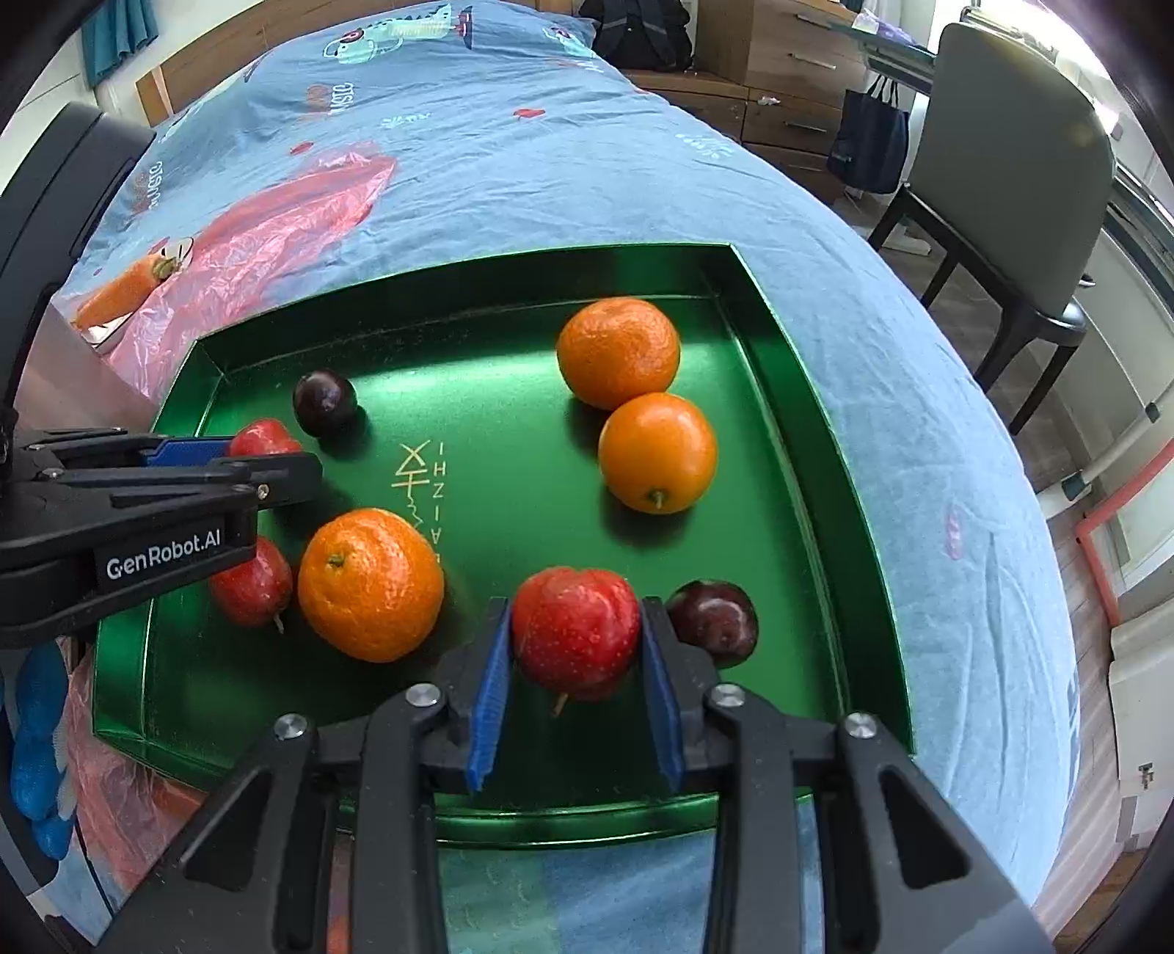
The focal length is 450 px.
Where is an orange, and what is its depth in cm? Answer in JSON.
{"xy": [368, 574], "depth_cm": 10.8}
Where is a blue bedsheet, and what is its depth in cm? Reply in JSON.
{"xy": [515, 137], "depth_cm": 34.7}
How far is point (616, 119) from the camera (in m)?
0.389
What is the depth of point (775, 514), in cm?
15.0
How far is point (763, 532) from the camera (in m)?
0.147
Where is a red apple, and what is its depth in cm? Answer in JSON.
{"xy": [577, 621], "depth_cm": 10.0}
